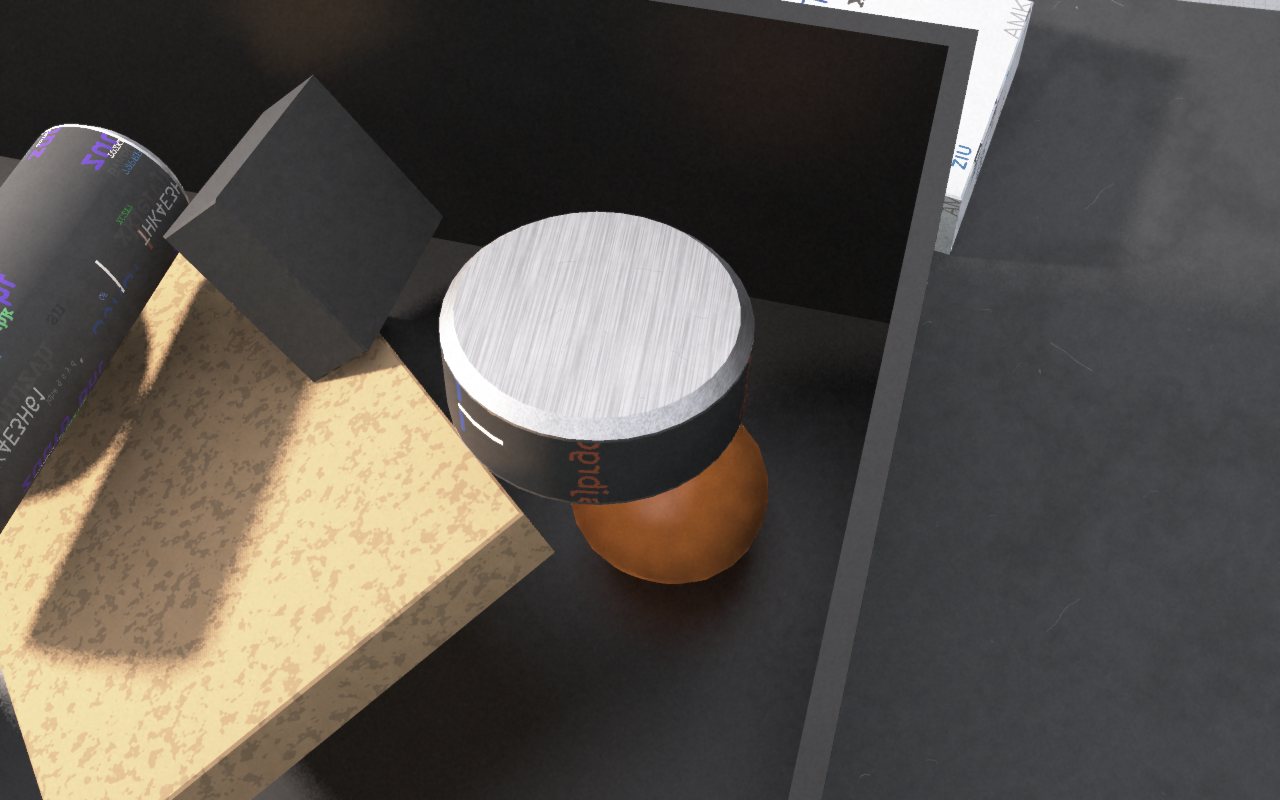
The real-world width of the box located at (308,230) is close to 65 millimetres.
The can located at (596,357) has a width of 81 millimetres.
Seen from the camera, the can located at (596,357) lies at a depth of 371 millimetres.
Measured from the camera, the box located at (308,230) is 419 millimetres away.
